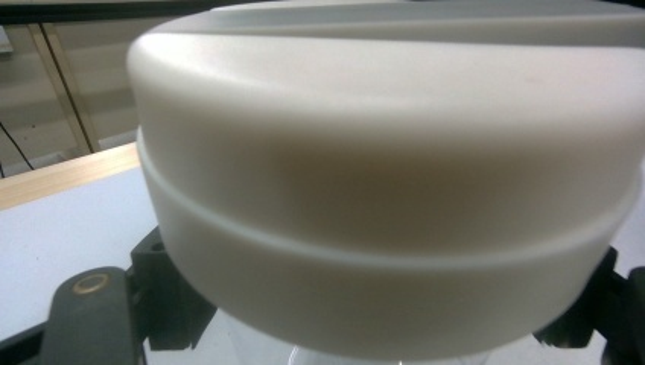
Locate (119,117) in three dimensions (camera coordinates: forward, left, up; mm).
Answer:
(1288, 798, 255)

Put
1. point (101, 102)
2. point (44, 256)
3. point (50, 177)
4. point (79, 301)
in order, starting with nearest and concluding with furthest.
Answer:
point (79, 301) < point (44, 256) < point (50, 177) < point (101, 102)

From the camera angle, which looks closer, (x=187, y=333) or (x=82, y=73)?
(x=187, y=333)

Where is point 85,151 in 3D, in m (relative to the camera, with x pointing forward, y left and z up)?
(1.245, 0.900, 0.120)

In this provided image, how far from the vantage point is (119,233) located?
22.8 centimetres

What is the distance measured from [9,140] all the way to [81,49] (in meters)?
0.375

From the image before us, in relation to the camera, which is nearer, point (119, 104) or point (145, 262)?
point (145, 262)

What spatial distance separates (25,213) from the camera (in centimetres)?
24.2

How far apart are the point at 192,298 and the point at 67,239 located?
20.3 cm

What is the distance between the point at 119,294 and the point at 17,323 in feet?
0.561

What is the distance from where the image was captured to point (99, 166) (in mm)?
342

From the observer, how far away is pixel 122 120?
4.261 feet

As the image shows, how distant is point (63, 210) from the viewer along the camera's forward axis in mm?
246

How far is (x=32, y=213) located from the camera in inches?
9.56

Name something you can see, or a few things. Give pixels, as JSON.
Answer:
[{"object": "lid", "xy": [381, 152]}]

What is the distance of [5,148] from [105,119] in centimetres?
30.4

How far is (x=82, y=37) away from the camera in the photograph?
110.3 cm

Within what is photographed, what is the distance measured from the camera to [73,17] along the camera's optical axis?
78.2 centimetres
